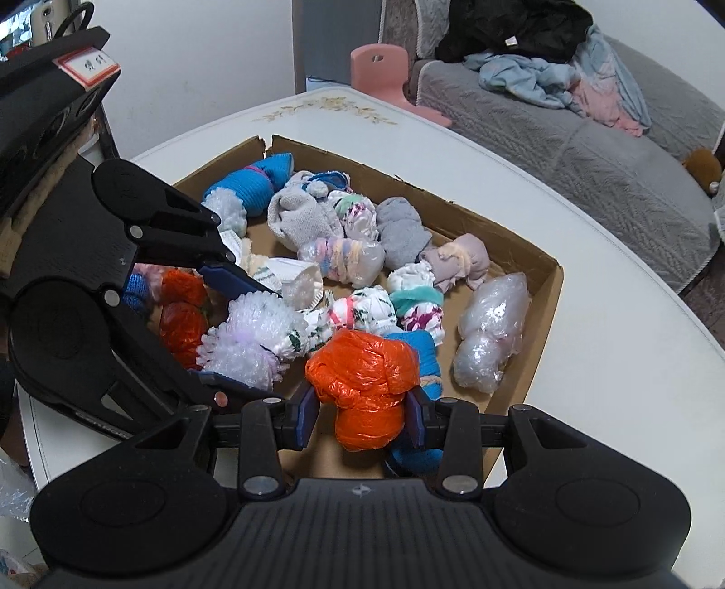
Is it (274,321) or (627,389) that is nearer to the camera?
(274,321)

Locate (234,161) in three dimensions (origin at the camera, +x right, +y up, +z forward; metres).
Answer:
(-0.123, 0.144, 0.285)

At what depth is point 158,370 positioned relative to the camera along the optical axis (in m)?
0.10

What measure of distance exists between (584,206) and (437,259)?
2.806 feet

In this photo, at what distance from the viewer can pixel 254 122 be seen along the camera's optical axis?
0.42 metres

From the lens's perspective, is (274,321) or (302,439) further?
(274,321)

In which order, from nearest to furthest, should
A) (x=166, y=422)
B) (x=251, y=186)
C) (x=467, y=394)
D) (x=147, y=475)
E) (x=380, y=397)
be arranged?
1. (x=147, y=475)
2. (x=166, y=422)
3. (x=380, y=397)
4. (x=467, y=394)
5. (x=251, y=186)

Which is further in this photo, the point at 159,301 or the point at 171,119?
the point at 171,119

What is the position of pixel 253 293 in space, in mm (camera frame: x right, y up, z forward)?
(-59, 10, 178)

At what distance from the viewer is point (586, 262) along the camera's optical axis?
0.924 feet

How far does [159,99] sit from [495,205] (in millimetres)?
1189

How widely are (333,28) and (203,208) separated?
2056 millimetres

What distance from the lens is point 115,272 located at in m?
0.10

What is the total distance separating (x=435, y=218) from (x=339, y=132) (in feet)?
0.77

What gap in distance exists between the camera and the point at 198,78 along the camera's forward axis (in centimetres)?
89.6

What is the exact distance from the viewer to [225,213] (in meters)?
0.22

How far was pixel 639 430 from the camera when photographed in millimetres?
183

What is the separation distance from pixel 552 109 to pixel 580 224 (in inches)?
29.96

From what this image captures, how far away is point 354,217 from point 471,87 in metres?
0.95

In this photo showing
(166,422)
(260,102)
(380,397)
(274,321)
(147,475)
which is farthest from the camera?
(260,102)

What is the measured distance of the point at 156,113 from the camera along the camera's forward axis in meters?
0.89

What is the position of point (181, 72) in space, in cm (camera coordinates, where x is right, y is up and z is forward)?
(-63.2, 84.0, 83.5)

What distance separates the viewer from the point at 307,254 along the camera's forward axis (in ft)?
0.75
